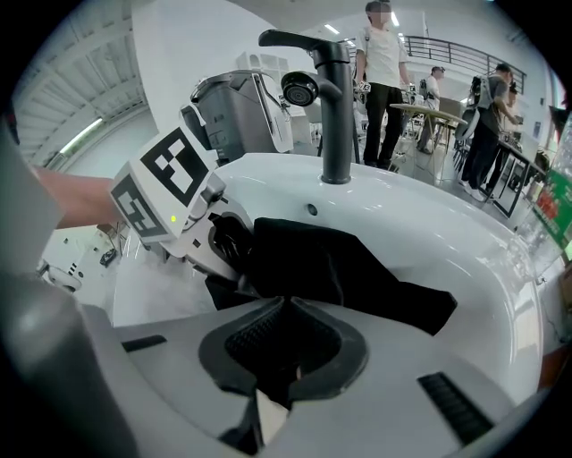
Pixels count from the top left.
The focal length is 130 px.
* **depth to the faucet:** 0.116 m
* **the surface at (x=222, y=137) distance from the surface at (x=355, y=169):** 1.136 m
